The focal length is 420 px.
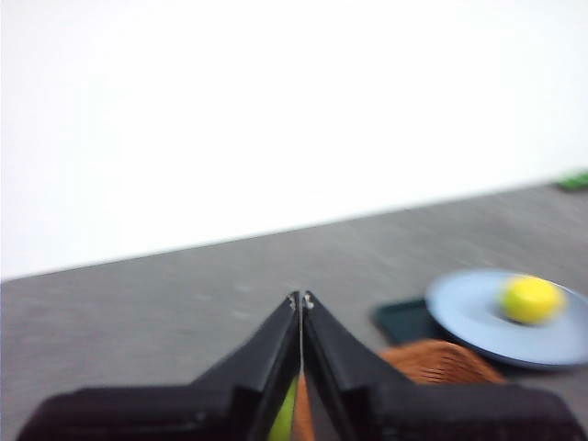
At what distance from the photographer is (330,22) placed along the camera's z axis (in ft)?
2.462

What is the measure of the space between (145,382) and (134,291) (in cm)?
21.5

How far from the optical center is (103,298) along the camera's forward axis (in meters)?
0.653

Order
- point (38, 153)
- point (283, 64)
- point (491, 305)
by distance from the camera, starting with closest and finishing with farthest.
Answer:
point (491, 305) → point (38, 153) → point (283, 64)

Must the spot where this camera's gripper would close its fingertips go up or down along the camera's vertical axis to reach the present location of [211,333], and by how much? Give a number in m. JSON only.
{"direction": "down", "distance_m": 0.123}

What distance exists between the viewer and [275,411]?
0.278 ft

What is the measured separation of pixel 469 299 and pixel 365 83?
0.448 metres

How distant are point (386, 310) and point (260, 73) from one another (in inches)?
18.17

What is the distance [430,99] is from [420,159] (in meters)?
0.122

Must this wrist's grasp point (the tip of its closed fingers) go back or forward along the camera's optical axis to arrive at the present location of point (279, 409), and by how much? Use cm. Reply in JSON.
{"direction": "back", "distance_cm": 4.2}

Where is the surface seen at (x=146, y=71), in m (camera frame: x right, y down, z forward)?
(-0.252, -0.245, 0.683)

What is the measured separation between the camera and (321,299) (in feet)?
2.007

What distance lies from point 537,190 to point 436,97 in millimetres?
349

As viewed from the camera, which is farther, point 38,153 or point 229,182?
point 229,182

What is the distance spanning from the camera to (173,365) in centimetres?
50.6

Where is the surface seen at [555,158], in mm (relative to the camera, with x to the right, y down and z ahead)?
(605, -149, 998)

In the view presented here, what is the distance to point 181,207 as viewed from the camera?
0.770 metres

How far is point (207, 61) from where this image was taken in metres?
0.710

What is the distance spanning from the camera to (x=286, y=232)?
2.767 ft

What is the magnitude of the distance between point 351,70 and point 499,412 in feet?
2.631

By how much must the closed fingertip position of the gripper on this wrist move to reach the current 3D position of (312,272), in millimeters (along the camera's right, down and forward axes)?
(19, 58, 553)

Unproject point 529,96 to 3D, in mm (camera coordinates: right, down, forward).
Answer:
(496, -270, 910)

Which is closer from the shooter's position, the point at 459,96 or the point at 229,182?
the point at 229,182

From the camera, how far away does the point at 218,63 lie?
717 millimetres

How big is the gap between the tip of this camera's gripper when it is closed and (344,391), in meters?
0.061

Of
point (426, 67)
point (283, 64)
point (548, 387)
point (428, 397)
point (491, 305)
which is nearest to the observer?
point (428, 397)

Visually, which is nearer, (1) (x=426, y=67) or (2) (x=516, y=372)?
(2) (x=516, y=372)
